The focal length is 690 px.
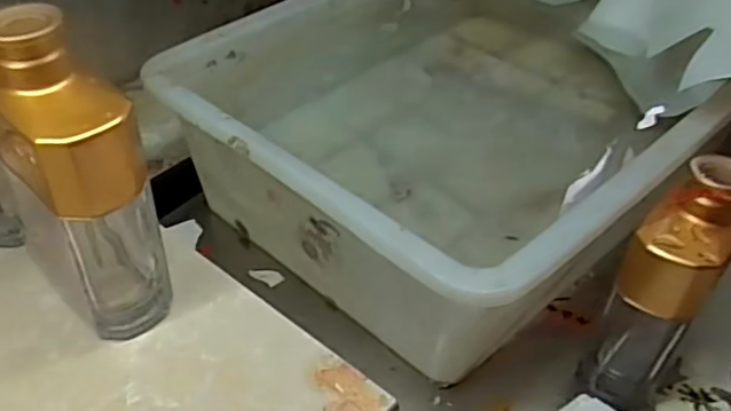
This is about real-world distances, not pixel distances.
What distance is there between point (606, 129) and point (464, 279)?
0.36 m

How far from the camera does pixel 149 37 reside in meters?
0.83

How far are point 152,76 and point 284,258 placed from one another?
0.607 ft

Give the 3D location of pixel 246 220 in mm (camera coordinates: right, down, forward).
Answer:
(-104, 13, 599)

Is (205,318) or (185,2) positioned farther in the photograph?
(185,2)

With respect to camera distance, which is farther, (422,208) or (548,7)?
(548,7)

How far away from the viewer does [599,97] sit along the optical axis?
2.355 ft

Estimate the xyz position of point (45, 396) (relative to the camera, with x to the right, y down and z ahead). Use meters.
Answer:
(-0.170, 0.102, 0.345)

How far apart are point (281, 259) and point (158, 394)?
0.785ft

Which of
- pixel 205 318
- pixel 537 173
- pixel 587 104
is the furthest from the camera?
pixel 587 104

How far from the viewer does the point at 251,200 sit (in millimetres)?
556

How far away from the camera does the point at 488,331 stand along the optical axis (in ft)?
1.59

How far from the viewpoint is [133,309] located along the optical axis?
38.3 cm

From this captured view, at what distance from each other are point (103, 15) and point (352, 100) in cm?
31.9

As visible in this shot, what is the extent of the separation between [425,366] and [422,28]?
16.18 inches

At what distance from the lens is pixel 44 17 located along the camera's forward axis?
12.23 inches

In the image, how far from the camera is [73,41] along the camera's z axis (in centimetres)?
75.9

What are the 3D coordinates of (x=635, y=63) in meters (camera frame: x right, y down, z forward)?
(0.242, -0.127, 0.676)

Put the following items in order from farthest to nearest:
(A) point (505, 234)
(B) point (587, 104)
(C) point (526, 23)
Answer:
(C) point (526, 23), (B) point (587, 104), (A) point (505, 234)

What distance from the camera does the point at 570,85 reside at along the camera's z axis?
0.72 meters

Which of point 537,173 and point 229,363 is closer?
point 229,363

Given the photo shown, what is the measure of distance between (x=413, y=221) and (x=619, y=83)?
0.862 ft

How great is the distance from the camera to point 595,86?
0.73 m
